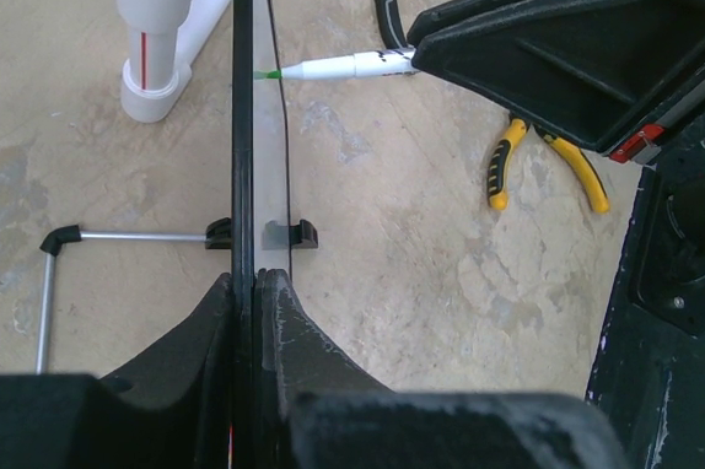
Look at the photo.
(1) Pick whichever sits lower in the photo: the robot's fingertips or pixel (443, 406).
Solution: Pixel (443, 406) is lower in the photo.
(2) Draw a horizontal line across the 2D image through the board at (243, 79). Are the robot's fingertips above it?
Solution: No.
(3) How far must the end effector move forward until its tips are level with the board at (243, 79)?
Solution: Close to 1.6 in.
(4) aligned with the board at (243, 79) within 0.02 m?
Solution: No
